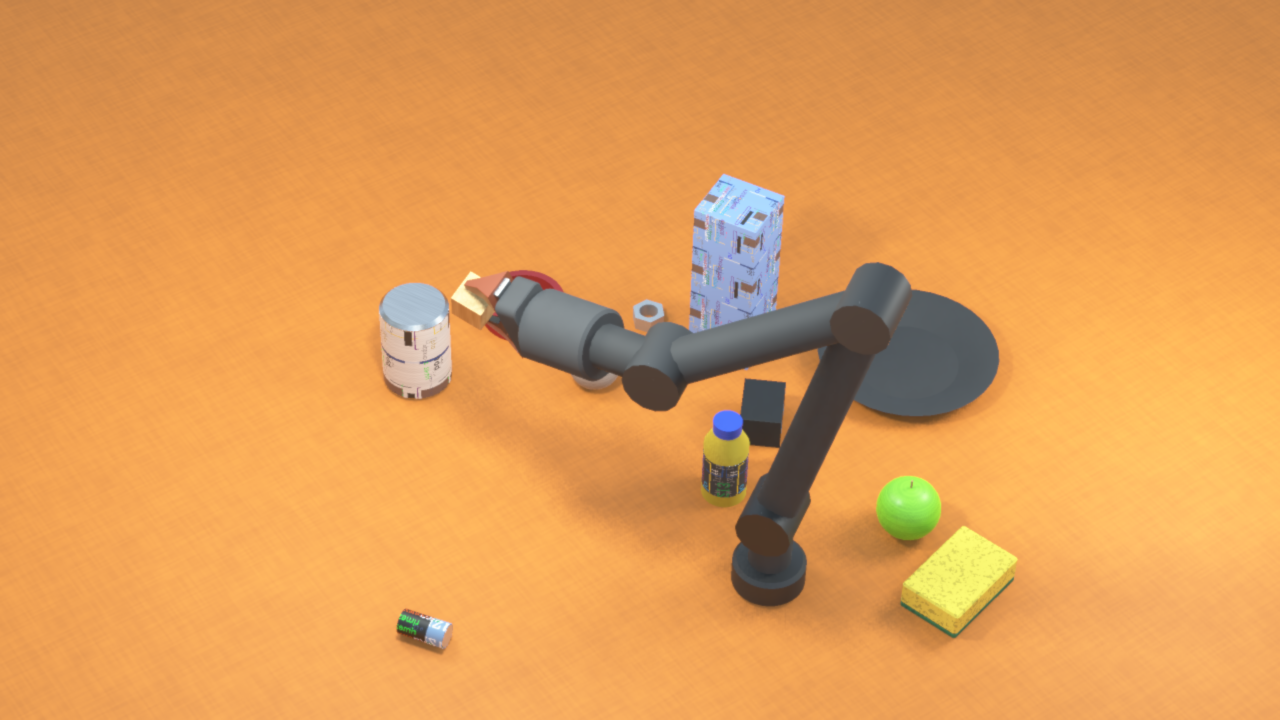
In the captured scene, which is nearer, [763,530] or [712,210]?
[763,530]

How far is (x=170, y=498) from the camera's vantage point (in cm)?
285.5

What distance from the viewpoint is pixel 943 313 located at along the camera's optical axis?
10.022 feet

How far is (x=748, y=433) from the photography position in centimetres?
291.2

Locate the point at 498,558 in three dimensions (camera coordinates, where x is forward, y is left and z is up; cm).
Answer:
(280.5, 14.4, -20.2)

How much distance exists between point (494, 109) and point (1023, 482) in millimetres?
834

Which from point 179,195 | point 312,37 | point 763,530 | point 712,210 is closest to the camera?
point 763,530

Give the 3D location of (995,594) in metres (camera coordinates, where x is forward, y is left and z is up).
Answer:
(2.772, -0.358, -0.236)

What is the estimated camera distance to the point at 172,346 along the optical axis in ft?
9.890

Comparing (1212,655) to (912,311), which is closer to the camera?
(1212,655)

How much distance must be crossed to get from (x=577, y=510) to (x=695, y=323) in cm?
27.3

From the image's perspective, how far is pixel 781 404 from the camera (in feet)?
9.560

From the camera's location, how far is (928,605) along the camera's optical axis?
2.737 metres

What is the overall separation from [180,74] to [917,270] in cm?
93.6

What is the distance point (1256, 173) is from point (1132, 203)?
16.5 centimetres

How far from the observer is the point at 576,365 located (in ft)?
8.460

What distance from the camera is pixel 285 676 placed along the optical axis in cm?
269.1
